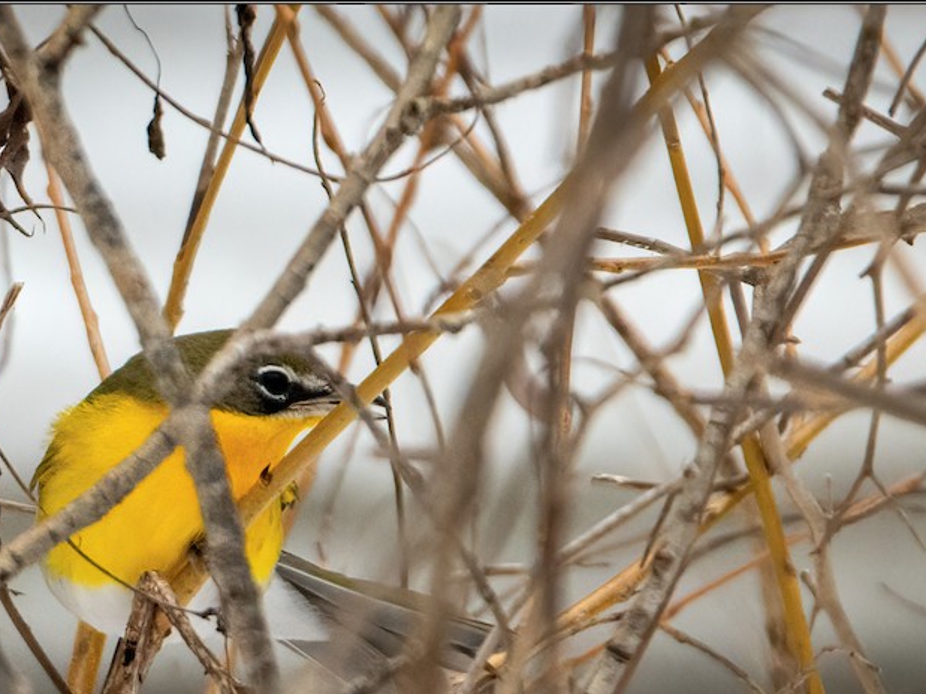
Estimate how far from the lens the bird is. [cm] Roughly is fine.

59 cm

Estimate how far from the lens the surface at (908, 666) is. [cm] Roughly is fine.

82 cm

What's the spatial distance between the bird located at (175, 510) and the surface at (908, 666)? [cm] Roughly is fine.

36 cm

